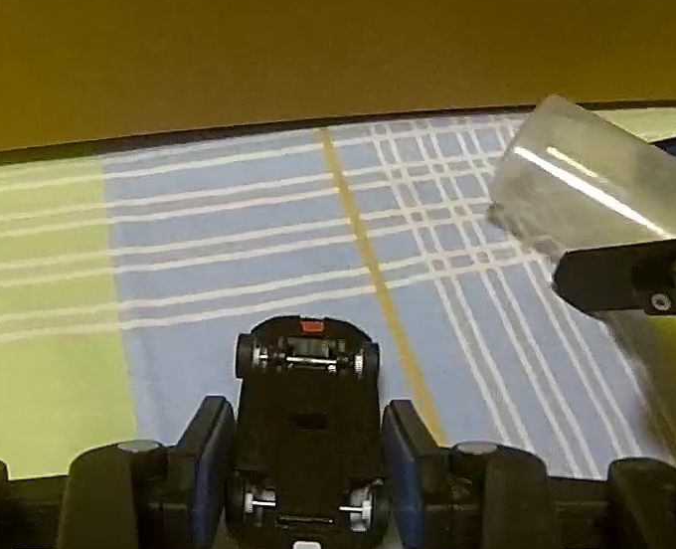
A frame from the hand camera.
Point (98, 257) is at a depth of 19.3 cm.
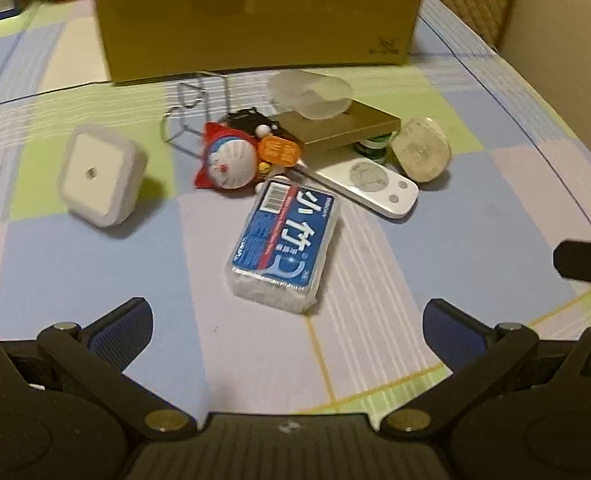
Point (285, 378) is at a depth of 23.9 cm.
